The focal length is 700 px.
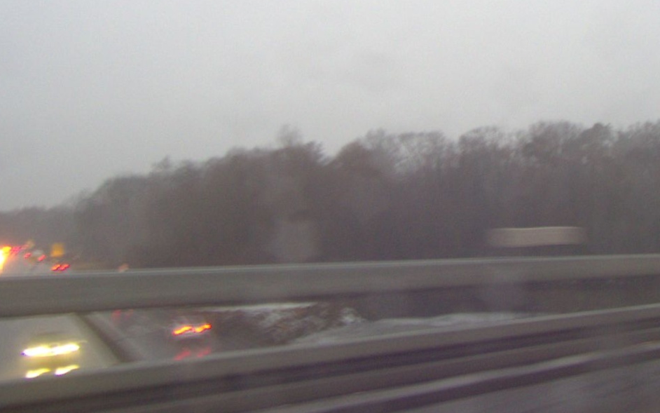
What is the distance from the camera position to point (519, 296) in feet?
17.8

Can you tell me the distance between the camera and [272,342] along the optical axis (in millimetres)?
47256

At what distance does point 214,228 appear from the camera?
3828mm

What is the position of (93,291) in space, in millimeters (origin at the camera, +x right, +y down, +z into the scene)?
(-1136, 401, 3558)

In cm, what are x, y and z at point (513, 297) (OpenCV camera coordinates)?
(150, 71, 550)

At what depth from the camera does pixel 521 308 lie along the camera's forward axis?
19.6 feet

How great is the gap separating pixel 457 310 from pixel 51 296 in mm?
3832

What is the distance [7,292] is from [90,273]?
1.17 ft

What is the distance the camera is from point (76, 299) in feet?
11.5

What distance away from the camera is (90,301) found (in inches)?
139

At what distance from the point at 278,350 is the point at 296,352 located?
1.14m

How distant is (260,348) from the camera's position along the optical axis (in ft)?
146

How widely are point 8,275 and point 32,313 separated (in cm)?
19

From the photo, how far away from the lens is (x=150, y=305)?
3.65 meters

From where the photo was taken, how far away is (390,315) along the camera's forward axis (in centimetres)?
584

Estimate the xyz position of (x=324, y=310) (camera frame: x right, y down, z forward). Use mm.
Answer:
(-30, 786, 5465)

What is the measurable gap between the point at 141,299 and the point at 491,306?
3.61 metres

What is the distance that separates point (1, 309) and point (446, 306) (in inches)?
137
